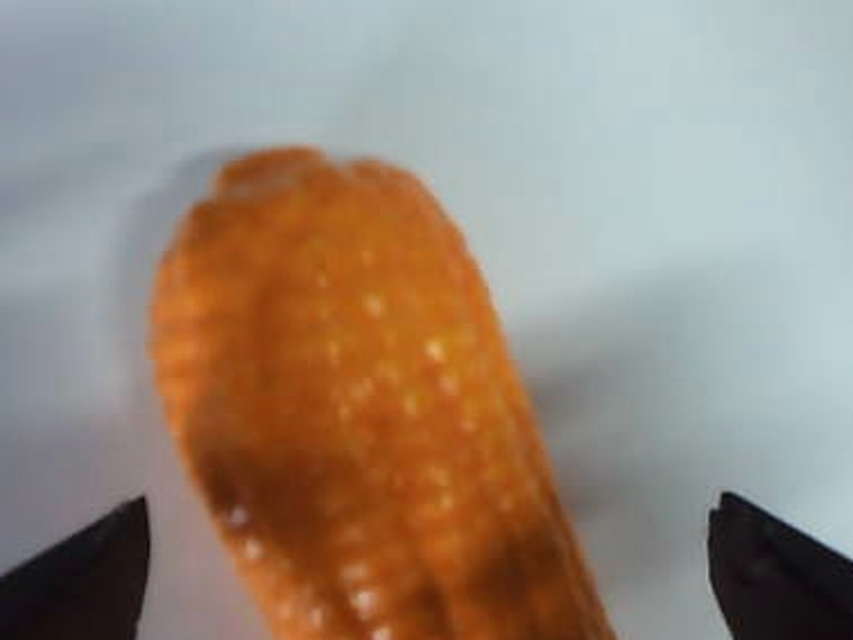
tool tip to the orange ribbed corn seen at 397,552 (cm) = 0.8
